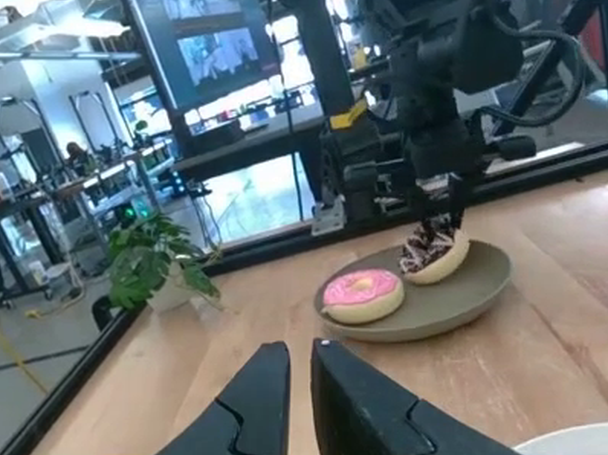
Relative to my gripper, is the pink donut at pixel <364, 292> on the left or the right? Use a full sentence.
For alignment with the pink donut at pixel <364, 292>, the direction of travel is right.

Give me the range from the camera to the pink donut at pixel <364, 292>. Use a full sentence.
Relative to the camera, the pink donut at pixel <364, 292> sits at a depth of 49.6 centimeters.

